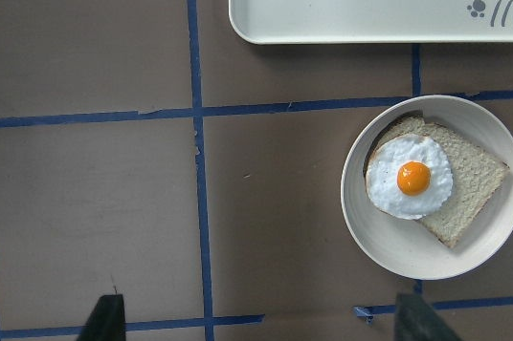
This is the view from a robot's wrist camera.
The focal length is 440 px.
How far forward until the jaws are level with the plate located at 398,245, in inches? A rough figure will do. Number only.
13

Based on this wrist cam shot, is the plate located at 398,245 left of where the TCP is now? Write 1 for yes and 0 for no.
0

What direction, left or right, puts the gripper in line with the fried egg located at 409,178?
right

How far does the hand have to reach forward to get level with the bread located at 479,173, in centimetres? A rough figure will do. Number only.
32

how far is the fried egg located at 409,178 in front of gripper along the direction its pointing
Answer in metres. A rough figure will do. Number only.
0.30

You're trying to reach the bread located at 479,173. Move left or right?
right

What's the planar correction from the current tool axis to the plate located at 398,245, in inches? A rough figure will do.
right: 7, then down: 4

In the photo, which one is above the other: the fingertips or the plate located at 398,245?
the plate located at 398,245

